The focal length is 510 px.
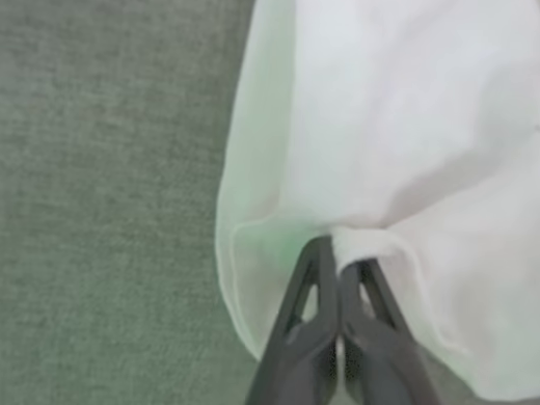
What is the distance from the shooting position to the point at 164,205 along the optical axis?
0.355 ft

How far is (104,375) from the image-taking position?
11.7cm

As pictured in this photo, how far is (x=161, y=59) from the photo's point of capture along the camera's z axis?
0.10 m

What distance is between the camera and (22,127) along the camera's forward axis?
10.2cm

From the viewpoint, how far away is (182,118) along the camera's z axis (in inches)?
4.11

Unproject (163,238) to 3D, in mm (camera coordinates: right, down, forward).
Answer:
(-21, 7, 110)

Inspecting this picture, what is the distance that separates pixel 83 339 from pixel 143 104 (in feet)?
0.17

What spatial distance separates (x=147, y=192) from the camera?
0.11 meters

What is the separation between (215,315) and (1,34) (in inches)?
2.73

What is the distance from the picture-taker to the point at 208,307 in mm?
116

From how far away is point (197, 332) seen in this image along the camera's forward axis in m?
0.12

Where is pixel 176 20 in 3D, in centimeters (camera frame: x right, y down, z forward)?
(-1.8, -3.5, 10.0)

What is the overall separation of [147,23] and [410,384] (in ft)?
0.26

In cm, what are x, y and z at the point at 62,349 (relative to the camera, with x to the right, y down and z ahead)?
(-4.2, 3.0, 11.4)

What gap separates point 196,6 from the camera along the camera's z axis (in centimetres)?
10.0

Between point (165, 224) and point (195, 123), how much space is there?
2.2 cm
